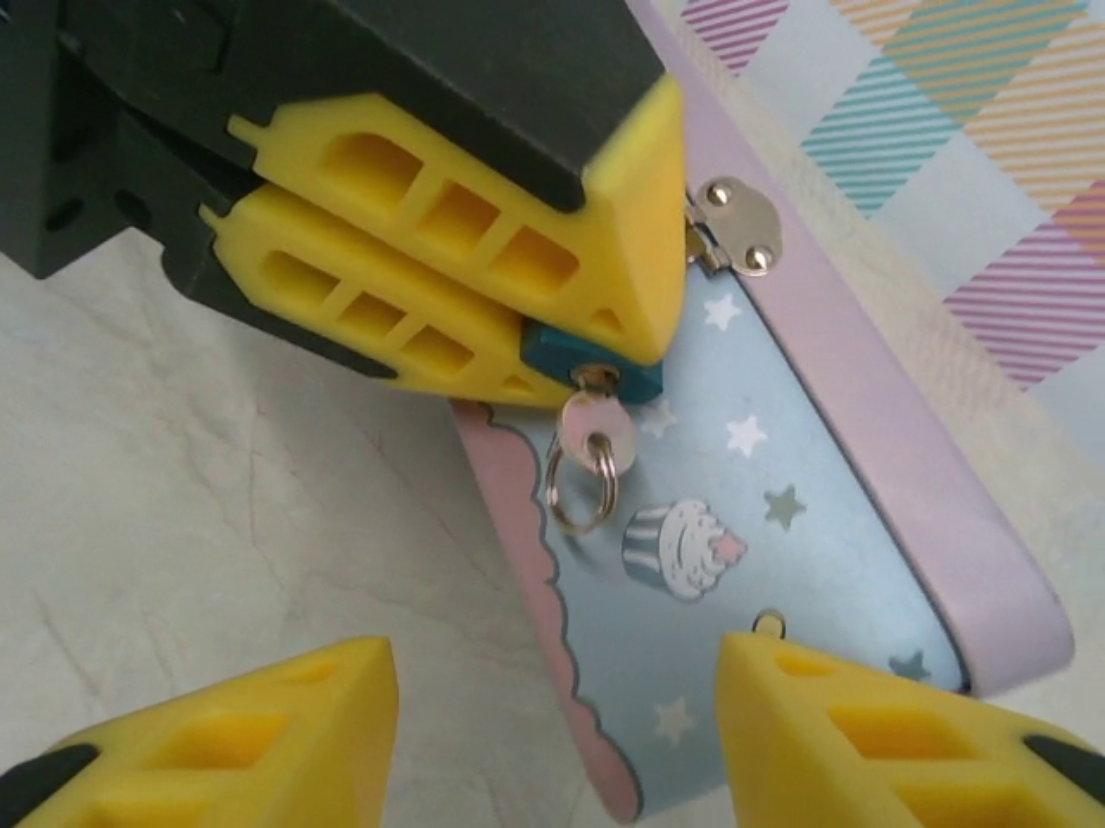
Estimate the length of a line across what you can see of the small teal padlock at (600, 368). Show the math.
Actual size ≈ 2.5 cm
Endpoints: (522, 344), (662, 388)
Size in pixels = √((662 − 522)² + (388 − 344)²) = 147 px
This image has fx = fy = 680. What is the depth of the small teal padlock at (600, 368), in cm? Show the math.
Depth = focal length × actual size / size in pixels = 680 × 2.5 / 147 = 11.6 cm
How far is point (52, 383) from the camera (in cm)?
19.3
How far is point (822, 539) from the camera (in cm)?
10.9
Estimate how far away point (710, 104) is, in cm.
14.2
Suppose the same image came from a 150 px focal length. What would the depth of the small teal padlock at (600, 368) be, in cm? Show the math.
Depth = focal length × actual size / size in pixels = 150 × 2.5 / 147 = 2.6 cm
